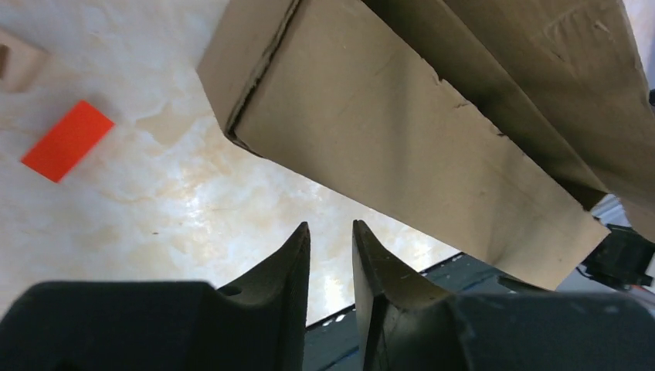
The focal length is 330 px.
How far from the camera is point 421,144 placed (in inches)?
5.46

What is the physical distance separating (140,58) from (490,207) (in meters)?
0.253

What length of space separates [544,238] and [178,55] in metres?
0.284

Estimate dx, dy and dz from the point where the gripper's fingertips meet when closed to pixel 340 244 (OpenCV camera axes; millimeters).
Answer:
(8, 45, 218)

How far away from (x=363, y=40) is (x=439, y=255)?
0.392m

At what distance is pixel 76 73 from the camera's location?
224mm

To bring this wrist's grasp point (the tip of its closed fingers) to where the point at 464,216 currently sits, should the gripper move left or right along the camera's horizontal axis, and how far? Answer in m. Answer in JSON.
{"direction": "right", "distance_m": 0.067}

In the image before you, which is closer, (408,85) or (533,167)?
(408,85)

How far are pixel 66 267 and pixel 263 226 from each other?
0.154 metres

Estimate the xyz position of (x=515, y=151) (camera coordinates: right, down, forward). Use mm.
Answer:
(89, -17, 162)

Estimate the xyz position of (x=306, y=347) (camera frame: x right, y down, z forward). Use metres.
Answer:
(-0.030, 0.184, 0.378)

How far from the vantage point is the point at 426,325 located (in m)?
0.044

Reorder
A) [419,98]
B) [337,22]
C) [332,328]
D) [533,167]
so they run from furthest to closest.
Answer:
[332,328]
[533,167]
[419,98]
[337,22]

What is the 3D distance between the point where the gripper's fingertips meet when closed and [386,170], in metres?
0.036

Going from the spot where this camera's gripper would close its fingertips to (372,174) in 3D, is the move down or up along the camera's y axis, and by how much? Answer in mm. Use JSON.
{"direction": "up", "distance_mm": 24}

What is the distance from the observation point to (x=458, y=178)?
155 millimetres

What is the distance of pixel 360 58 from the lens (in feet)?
0.371

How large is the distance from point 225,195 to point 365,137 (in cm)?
20.0

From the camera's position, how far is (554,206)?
194 millimetres

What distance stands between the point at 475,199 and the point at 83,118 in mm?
248

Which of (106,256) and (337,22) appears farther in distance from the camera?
(106,256)

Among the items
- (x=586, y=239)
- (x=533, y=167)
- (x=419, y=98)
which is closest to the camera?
(x=419, y=98)

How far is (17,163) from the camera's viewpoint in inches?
8.72

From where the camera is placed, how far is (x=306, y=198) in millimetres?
332

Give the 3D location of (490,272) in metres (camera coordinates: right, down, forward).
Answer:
(0.243, 0.134, 0.511)

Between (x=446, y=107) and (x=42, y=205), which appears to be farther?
(x=42, y=205)

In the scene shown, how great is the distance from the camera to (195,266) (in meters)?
0.296
